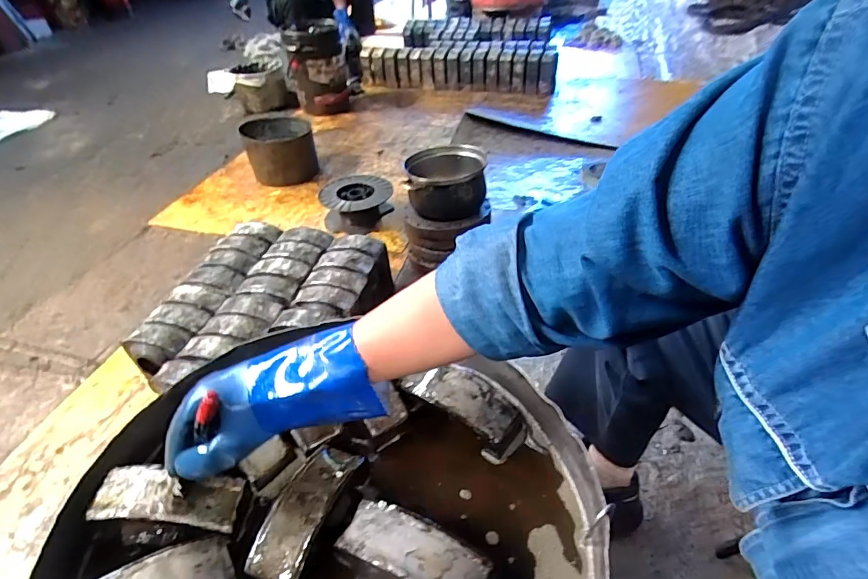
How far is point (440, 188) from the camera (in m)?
1.213
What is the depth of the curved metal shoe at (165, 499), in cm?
50.0
